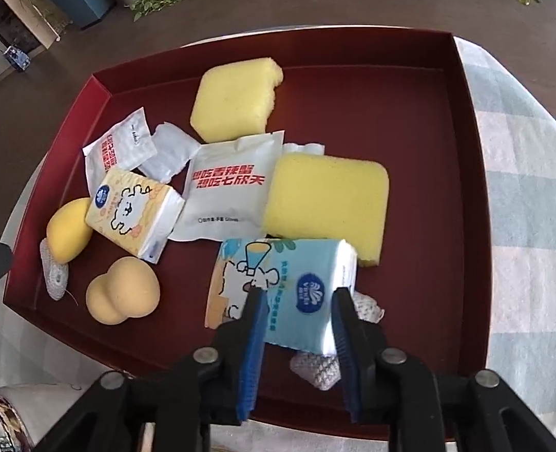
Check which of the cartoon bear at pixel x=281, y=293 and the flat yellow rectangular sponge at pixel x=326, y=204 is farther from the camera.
The flat yellow rectangular sponge
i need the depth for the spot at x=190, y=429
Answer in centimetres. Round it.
5 centimetres
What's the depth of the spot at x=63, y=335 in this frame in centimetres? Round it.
18 centimetres
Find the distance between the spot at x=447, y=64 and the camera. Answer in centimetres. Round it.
19 centimetres
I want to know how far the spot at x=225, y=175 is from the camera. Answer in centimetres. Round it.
21 centimetres
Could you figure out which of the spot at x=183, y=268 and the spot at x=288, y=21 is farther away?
The spot at x=288, y=21
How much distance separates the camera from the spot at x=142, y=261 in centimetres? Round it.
19 centimetres
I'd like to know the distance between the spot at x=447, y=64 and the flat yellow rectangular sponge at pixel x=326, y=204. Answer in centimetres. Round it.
15 centimetres
